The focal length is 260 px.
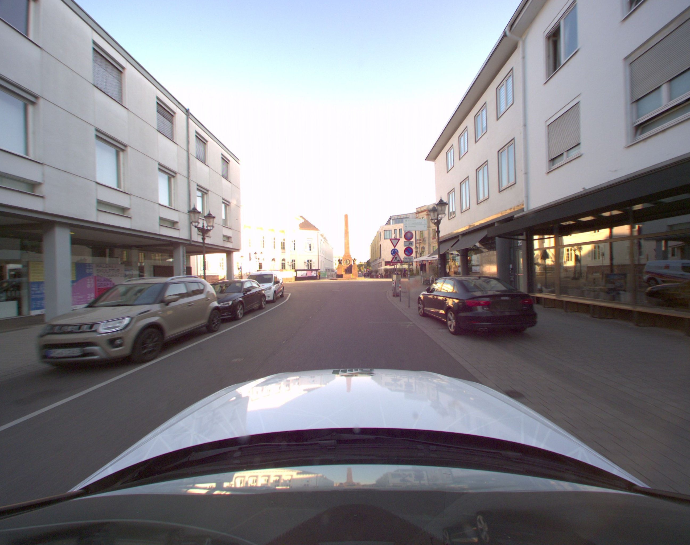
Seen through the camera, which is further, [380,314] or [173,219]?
[173,219]

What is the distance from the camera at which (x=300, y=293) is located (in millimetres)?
20195

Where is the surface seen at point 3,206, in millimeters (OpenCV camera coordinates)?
(-10141, -1850, 7555)

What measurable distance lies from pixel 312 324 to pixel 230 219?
16.9 metres

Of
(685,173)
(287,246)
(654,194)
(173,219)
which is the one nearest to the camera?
(685,173)

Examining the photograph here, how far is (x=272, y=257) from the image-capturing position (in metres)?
62.5

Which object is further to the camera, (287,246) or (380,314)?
(287,246)

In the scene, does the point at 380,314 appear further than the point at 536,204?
No

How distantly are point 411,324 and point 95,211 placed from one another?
497 inches

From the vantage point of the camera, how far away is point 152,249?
17.6m

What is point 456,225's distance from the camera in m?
17.8

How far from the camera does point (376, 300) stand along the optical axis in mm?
13901

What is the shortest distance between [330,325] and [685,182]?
759 centimetres

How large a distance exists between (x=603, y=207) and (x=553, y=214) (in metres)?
1.24

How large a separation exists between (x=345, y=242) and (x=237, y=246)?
2576 cm

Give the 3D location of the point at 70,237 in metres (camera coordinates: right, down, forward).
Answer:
(-10.34, -1.23, 9.57)

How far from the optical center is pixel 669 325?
6048mm

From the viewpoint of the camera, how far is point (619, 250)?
10469mm

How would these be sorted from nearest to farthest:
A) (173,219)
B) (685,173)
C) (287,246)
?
(685,173)
(173,219)
(287,246)

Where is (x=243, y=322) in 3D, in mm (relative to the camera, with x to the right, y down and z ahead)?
(-3516, 1692, 8515)

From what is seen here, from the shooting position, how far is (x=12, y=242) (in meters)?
12.4

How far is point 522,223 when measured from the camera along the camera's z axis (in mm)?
8537

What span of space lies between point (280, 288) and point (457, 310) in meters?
12.5
